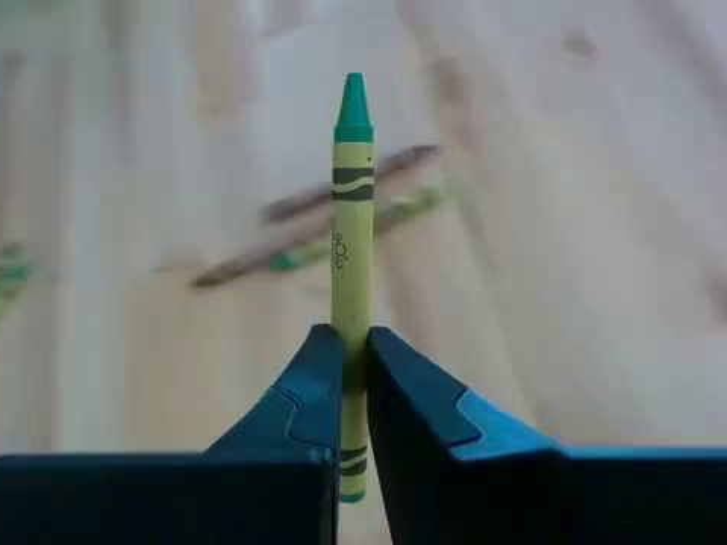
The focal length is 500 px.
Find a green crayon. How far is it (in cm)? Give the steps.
Location: (353, 156)
Edges: (345, 501), (356, 73)
Size in pixels = sqrt((356 - 345)^2 + (501 - 73)^2) = 428 px
Real size: about 8.5 cm
Distance = focal length * real size / size in pixels = 500 * 8.5 / 428 = 9.9 cm
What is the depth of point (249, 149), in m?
0.283
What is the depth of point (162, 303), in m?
0.259
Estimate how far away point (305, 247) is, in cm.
24.8
